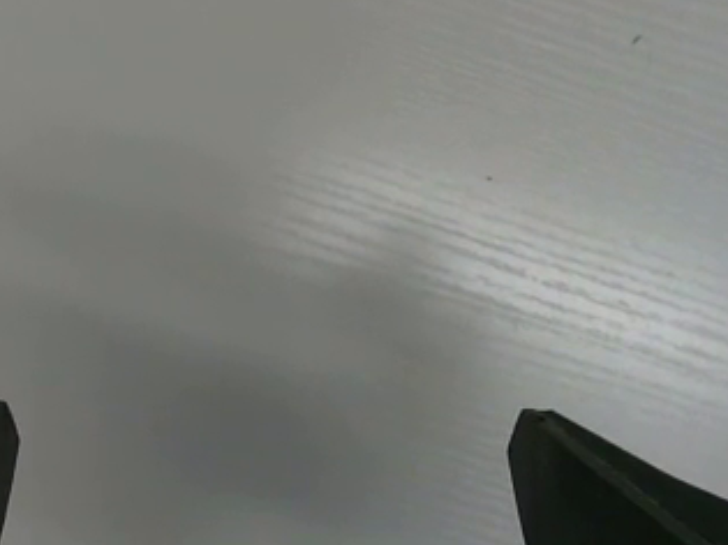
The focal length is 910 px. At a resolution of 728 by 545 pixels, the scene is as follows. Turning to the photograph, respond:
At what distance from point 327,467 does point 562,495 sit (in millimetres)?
178

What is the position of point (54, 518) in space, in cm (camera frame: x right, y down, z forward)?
(-10.6, 8.4, 29.9)

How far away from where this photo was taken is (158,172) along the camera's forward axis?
11.73 inches

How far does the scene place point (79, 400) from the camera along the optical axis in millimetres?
299

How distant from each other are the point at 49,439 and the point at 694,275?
0.217 meters

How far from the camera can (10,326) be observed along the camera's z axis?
0.981ft

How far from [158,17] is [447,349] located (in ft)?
0.474

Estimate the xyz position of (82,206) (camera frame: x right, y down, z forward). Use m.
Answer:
(-0.095, -0.022, 0.299)

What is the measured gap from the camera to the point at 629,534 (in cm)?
10.3

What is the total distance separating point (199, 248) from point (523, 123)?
0.365ft

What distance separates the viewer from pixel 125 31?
298 mm

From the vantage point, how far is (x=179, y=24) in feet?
0.977

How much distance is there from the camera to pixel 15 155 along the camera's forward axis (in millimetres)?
299

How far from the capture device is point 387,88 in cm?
29.6

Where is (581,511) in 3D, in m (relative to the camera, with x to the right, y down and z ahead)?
(0.028, 0.031, 0.120)

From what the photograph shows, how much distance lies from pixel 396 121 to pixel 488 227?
0.148ft

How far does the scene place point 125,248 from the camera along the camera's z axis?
298 millimetres

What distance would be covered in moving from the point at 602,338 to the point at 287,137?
0.390 feet
